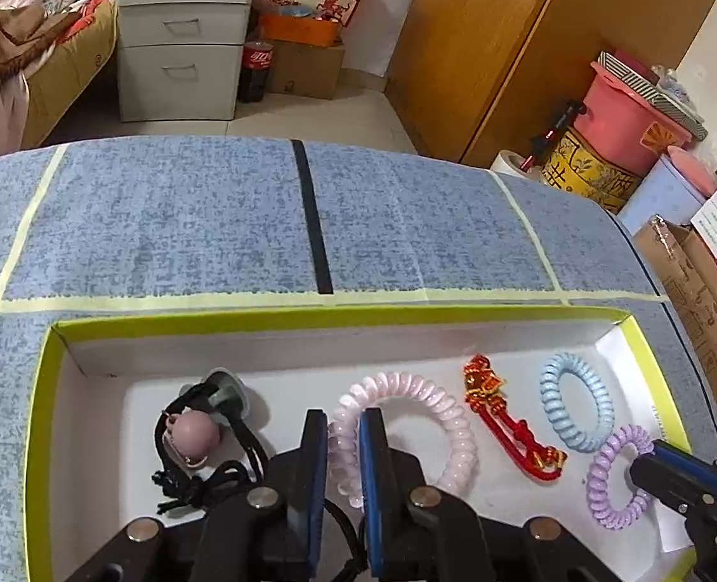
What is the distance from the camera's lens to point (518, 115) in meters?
0.899

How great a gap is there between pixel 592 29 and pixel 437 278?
3.198 feet

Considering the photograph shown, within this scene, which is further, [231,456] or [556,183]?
[556,183]

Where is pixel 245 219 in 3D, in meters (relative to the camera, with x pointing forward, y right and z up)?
(0.186, -0.055, 0.036)

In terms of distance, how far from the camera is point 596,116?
2.615 ft

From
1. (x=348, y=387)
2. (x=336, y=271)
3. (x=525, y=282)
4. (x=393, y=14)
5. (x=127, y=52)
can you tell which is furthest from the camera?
(x=393, y=14)

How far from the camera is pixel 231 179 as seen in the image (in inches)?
7.89

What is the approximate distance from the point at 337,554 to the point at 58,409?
0.102m

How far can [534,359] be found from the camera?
183 millimetres

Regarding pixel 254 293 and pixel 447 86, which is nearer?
pixel 254 293

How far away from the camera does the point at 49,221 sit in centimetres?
15.1

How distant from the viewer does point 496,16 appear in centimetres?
78.5

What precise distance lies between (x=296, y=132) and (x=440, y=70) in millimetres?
510

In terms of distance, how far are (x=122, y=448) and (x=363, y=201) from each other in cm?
17.3

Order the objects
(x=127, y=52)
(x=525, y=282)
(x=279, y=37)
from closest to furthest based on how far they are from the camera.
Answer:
(x=525, y=282)
(x=127, y=52)
(x=279, y=37)

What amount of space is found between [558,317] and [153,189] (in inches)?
8.49

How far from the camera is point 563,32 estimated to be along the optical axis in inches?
27.34

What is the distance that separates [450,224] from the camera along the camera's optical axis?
0.750ft

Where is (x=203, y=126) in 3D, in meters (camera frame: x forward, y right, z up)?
(1.090, -0.482, 0.530)

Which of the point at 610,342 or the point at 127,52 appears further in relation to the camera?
the point at 127,52

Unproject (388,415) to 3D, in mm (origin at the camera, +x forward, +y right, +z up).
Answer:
(143, 11, -47)

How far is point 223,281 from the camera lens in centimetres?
16.1

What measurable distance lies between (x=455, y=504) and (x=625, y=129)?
1.029 metres
